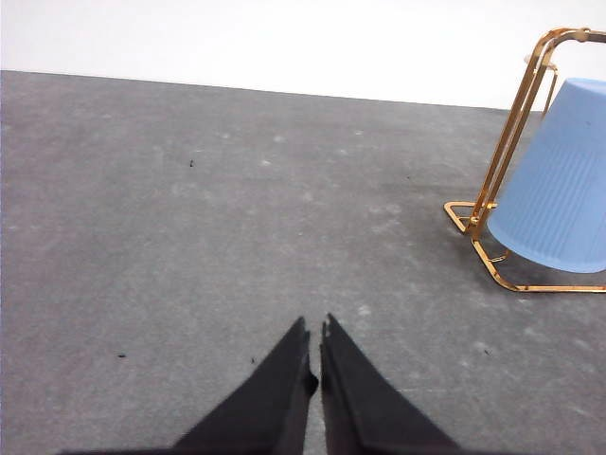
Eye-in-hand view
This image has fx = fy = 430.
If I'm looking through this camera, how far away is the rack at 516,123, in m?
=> Roughly 0.321 m.
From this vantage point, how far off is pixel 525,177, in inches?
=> Roughly 11.4 in.
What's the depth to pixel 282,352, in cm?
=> Roughly 10.2 cm.
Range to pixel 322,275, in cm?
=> Roughly 32.0 cm.
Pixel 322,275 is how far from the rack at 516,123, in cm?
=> Roughly 18.3 cm.
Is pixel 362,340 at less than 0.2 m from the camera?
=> No.
